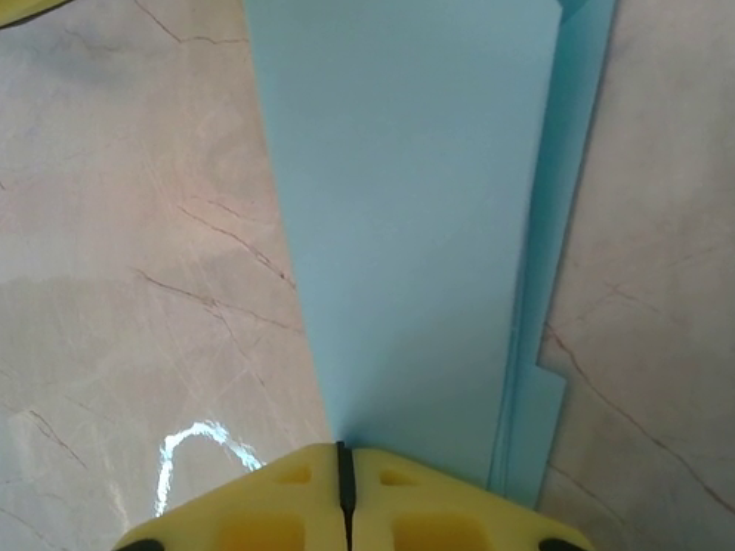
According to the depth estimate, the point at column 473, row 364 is seventy-seven millimetres from the camera.
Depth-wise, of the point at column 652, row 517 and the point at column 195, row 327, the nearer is the point at column 652, row 517.
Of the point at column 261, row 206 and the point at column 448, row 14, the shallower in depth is the point at column 448, row 14.
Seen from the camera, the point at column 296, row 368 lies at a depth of one hundred one millimetres.
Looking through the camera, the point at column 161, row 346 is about one hundred twenty-four millimetres away.
